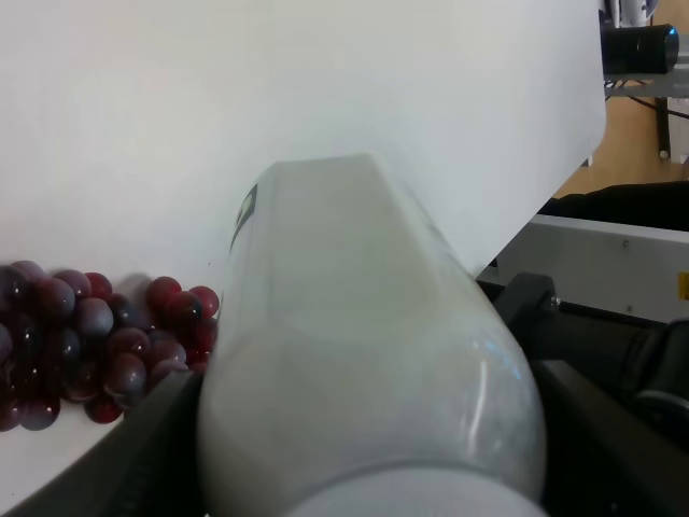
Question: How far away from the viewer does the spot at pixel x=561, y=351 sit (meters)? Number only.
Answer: 0.507

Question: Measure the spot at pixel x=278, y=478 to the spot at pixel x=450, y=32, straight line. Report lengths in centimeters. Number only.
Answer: 47.6

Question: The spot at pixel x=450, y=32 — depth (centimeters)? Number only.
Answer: 50.3

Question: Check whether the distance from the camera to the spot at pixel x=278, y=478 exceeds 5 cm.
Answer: Yes.

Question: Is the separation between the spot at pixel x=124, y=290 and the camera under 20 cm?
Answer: No.

